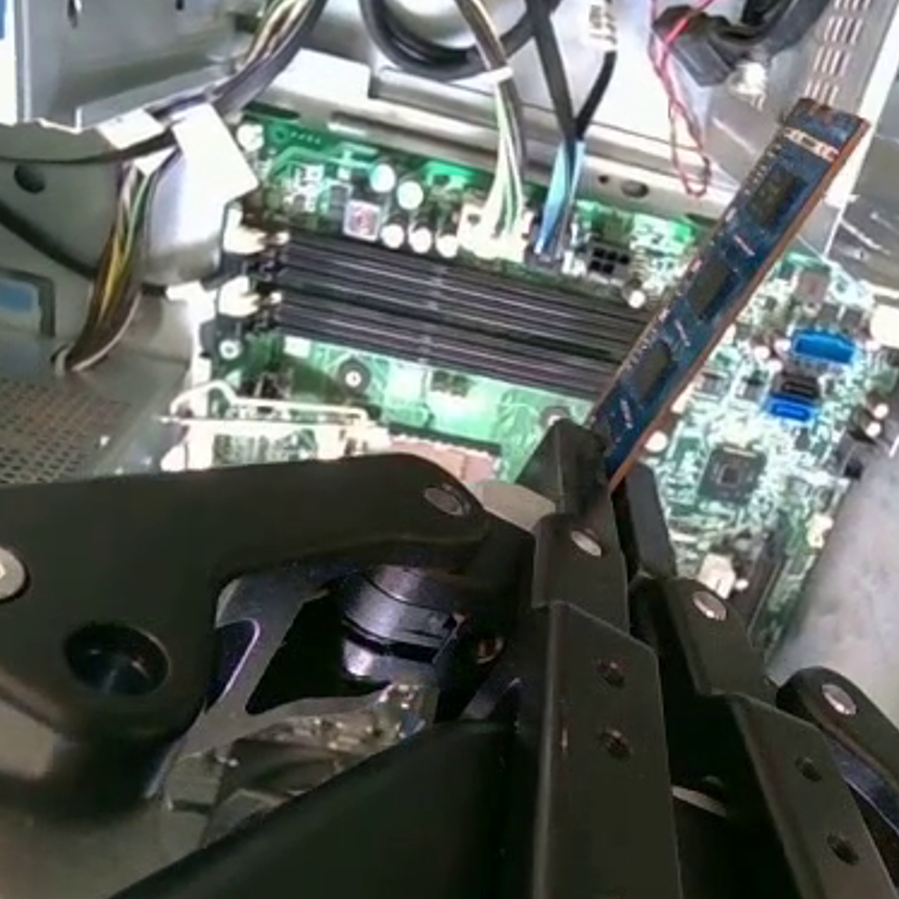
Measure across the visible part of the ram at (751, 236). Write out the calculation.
Physical size ≈ 5.9 cm
Endpoints: (609, 450), (836, 110)
Size in pixels = √((836 − 609)² + (450 − 110)²) = 409 px
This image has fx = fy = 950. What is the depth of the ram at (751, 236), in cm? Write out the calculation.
Depth = focal length × physical size / size in pixels = 950 × 5.9 / 409 = 13.7 cm
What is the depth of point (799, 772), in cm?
9.2
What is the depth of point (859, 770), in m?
0.11
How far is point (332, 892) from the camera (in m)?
0.07
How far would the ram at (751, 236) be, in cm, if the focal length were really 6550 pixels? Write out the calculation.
Depth = focal length × physical size / size in pixels = 6550 × 5.9 / 409 = 94.5 cm
